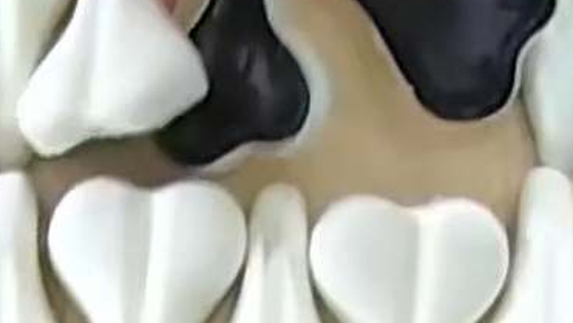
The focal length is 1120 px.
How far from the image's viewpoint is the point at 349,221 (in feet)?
3.118

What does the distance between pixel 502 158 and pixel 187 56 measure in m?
0.311

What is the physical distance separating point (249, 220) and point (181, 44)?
0.544ft

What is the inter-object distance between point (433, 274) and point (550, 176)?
15.7 cm

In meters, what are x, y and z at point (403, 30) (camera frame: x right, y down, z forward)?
(0.107, -0.120, 1.031)

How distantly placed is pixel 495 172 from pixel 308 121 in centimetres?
19.3

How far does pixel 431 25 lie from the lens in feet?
3.349

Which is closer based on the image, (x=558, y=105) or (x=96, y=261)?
(x=96, y=261)

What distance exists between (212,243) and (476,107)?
0.279 meters

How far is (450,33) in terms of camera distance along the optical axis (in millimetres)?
1017

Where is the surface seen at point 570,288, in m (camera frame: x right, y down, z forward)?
(0.240, 0.107, 0.951)

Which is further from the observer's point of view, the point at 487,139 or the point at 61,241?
the point at 487,139

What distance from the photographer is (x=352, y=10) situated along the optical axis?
3.418 feet

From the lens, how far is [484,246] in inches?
37.31

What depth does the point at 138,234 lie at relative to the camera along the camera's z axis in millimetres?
926

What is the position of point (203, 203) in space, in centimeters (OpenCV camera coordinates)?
(-7.0, 3.5, 93.9)

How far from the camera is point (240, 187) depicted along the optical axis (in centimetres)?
99.1

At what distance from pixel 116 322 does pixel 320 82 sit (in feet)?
0.865

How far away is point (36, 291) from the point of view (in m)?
0.904

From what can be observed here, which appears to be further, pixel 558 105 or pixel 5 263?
pixel 558 105

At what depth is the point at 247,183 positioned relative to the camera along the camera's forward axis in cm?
98.9
